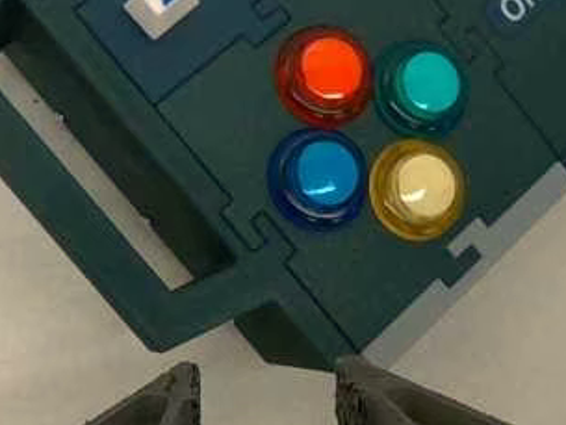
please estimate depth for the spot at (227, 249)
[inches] about 9.8 in
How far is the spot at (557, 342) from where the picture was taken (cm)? about 37.3 cm
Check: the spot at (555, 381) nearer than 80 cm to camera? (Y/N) Y
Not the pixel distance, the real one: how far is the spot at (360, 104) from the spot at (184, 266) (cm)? about 9.2 cm
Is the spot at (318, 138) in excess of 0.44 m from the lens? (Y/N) N
